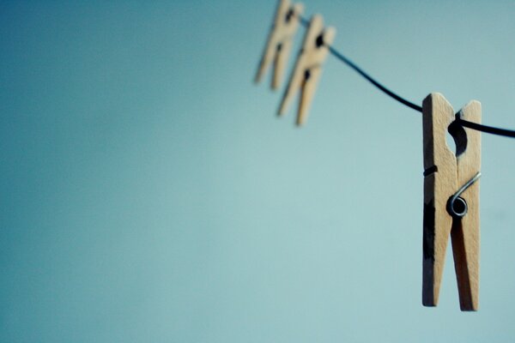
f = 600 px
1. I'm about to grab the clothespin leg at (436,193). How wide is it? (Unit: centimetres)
1.1
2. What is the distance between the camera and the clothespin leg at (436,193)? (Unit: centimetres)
20.7
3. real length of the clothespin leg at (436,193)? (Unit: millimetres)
73
